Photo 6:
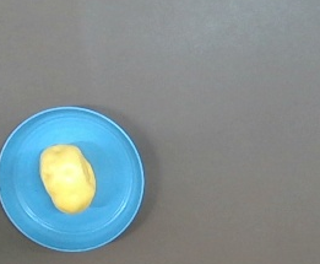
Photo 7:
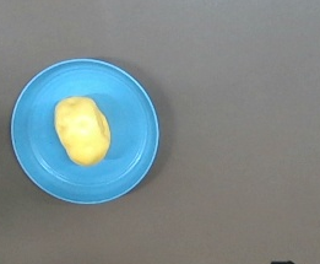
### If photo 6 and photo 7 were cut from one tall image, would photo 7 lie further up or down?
Down.

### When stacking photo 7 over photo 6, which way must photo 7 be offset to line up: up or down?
Down.

